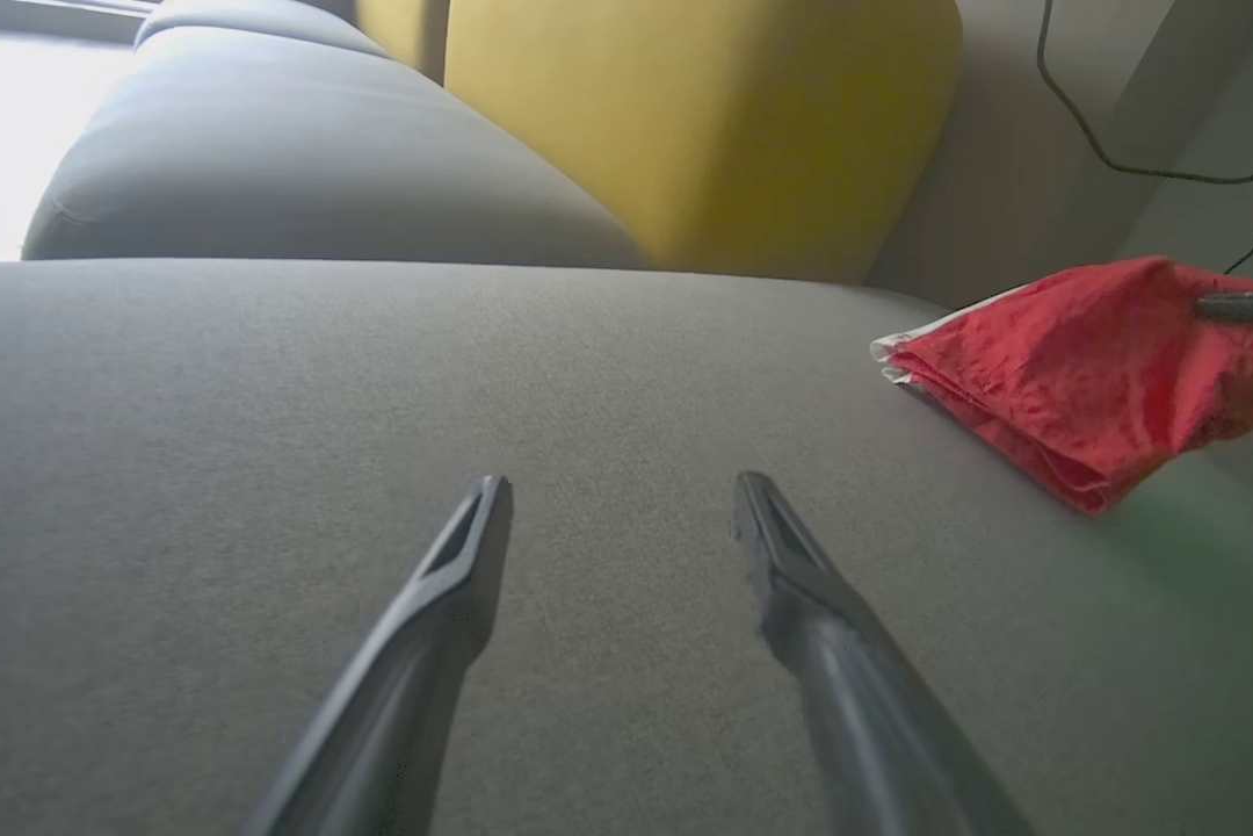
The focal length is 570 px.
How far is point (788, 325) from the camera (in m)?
0.454
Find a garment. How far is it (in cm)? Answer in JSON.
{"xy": [1080, 367], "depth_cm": 33.0}
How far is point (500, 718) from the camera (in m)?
0.148
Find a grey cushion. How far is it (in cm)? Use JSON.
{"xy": [272, 146], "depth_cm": 57.6}
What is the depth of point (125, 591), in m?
0.148
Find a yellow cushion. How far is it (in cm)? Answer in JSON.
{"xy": [736, 114], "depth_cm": 58.0}
